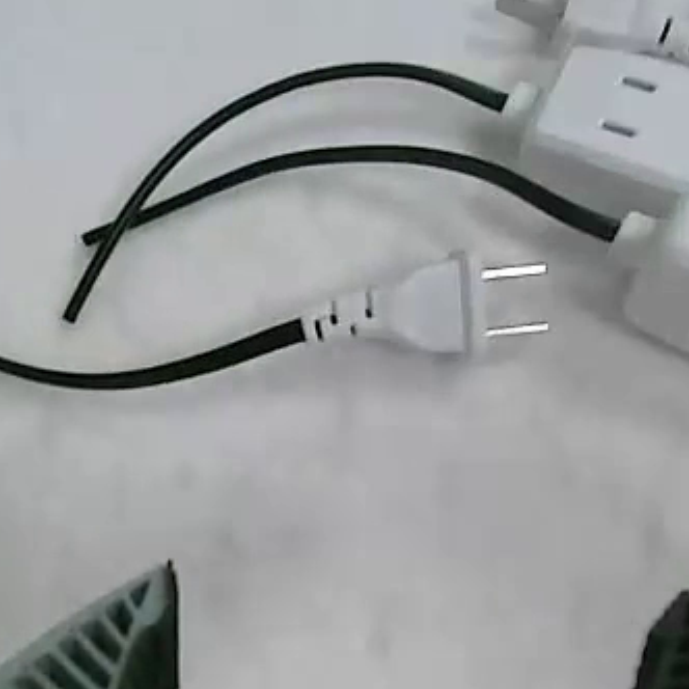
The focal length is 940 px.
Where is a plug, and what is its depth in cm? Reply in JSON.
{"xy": [432, 310], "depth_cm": 18.1}
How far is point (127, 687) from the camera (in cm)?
10.5
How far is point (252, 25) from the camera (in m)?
0.21
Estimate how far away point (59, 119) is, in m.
0.21
